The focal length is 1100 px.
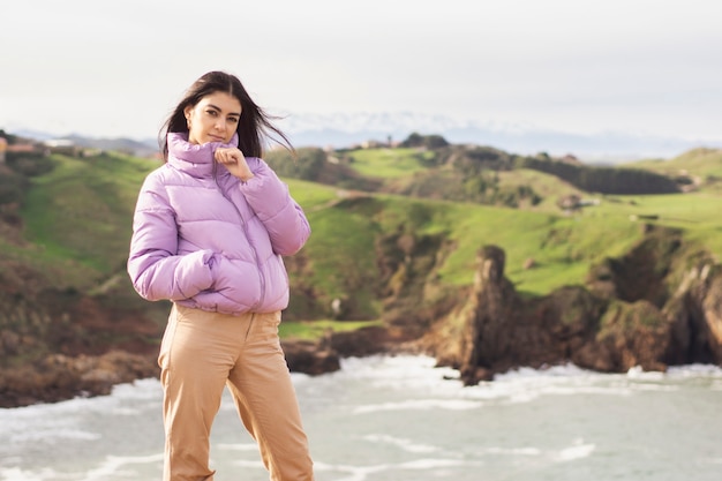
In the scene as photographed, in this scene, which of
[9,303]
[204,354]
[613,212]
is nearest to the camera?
[204,354]

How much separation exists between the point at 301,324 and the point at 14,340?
14389 millimetres

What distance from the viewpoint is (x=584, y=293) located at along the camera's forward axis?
54469 millimetres

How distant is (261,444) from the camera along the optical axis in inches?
336

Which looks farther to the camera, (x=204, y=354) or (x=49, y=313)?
(x=49, y=313)

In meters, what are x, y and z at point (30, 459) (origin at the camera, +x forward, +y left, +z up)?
(35.44, 10.62, -7.04)

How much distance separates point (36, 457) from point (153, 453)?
377 centimetres

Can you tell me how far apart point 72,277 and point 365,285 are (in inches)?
620

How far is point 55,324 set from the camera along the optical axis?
169ft

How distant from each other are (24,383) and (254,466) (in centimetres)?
1444

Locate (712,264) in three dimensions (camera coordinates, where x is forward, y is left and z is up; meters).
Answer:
(55.03, -17.52, -1.21)

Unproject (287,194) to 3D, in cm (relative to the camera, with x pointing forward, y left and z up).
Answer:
(824, 55, 34)

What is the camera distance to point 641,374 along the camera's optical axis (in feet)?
166

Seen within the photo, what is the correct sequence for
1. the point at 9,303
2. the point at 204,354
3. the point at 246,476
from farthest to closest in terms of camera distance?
the point at 9,303 → the point at 246,476 → the point at 204,354

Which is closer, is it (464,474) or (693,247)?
(464,474)

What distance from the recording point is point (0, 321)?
164 ft

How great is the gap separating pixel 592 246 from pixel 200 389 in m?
54.8

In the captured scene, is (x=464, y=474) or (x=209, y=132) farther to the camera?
(x=464, y=474)

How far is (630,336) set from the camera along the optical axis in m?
51.9

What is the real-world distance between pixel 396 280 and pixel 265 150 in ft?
171

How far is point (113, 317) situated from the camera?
53.6 m

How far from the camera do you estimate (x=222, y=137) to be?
837 cm

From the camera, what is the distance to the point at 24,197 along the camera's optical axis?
64.6 m
